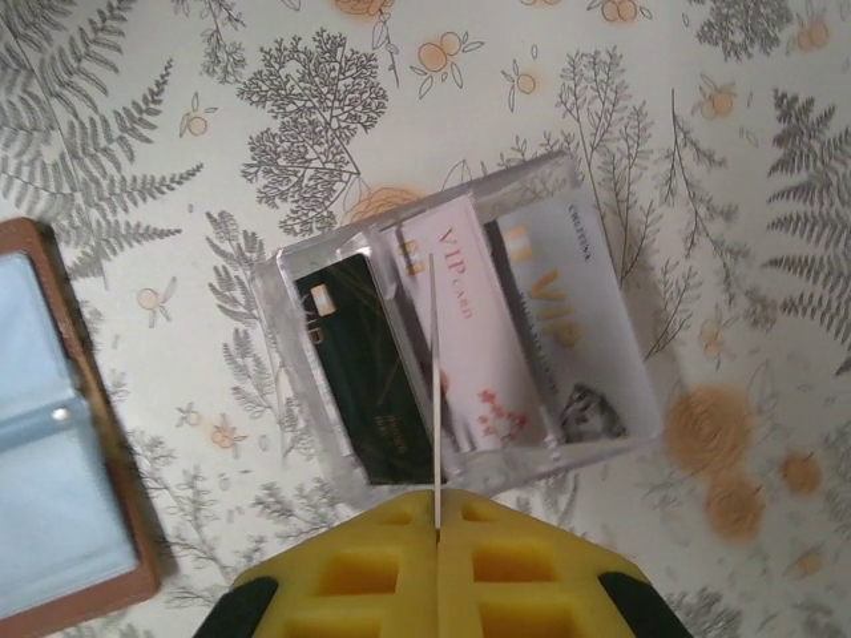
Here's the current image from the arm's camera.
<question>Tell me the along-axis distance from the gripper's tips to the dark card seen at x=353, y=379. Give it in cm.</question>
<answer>Around 9.6 cm</answer>
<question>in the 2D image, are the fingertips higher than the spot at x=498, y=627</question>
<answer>Yes</answer>
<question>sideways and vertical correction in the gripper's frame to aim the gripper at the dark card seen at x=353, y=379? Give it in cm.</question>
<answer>2.9 cm to the left and 3.0 cm down</answer>
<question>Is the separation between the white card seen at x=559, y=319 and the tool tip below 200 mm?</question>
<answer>Yes</answer>
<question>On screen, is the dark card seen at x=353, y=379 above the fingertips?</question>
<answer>Yes</answer>
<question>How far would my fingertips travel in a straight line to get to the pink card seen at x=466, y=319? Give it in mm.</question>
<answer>Around 94 mm</answer>
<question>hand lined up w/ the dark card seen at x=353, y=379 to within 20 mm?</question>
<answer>No</answer>
